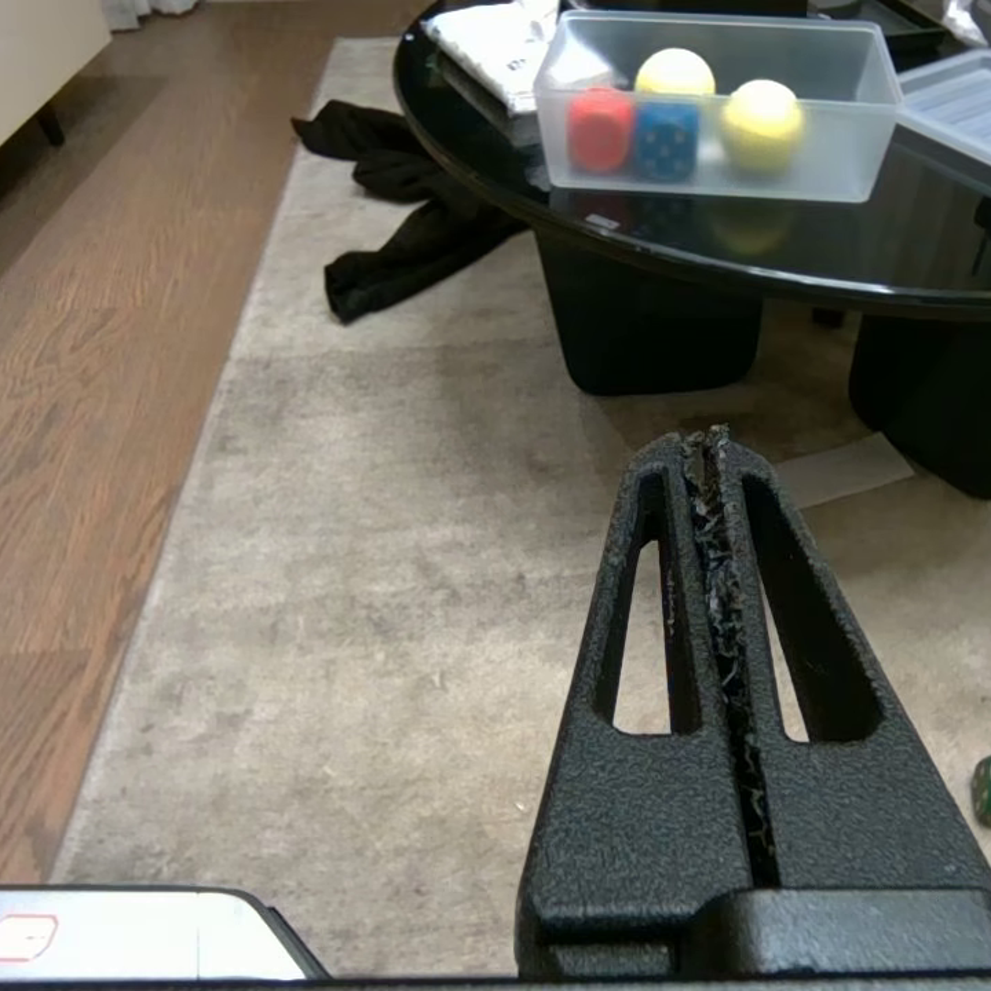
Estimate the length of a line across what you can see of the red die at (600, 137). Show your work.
Real span: about 5.6 cm
Endpoints: (600, 88), (600, 171)
Apparent span = 171 - 88 = 83 px
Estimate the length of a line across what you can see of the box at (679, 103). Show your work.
Real span: about 24.2 cm
Endpoints: (536, 96), (895, 114)
Apparent span = sqrt((895 - 536)^2 + (114 - 96)^2) = 359 px
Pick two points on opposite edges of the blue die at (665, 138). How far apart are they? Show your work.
Real span: about 5.4 cm
Endpoints: (662, 180), (669, 102)
Apparent span = sqrt((669 - 662)^2 + (180 - 102)^2) = 78 px
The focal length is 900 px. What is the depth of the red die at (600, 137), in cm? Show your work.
Distance = focal length * real span / apparent span = 900 * 5.6 / 83 = 60.7 cm
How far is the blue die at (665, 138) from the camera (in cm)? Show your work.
Distance = focal length * real span / apparent span = 900 * 5.4 / 78 = 62.3 cm
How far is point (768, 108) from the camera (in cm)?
60.9
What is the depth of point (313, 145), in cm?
165.0
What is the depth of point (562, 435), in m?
1.093
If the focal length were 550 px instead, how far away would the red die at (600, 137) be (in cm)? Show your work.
Distance = focal length * real span / apparent span = 550 * 5.6 / 83 = 37.1 cm
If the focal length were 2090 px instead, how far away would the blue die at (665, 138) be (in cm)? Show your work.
Distance = focal length * real span / apparent span = 2090 * 5.4 / 78 = 144.7 cm
